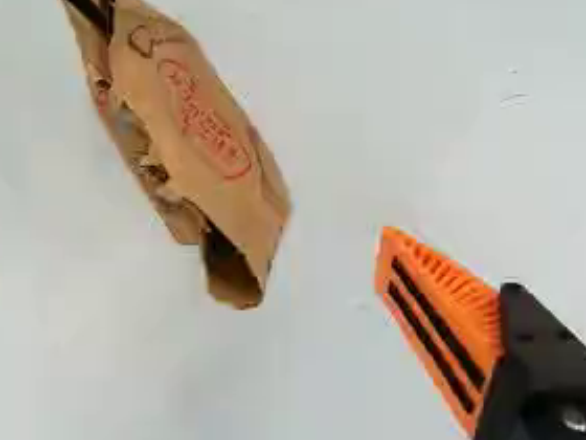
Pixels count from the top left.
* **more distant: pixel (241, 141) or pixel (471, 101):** pixel (471, 101)
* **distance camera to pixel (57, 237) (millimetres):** 732
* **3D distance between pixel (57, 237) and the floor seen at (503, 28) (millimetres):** 795
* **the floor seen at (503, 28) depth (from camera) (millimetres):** 870
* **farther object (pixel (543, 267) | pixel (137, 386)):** pixel (543, 267)
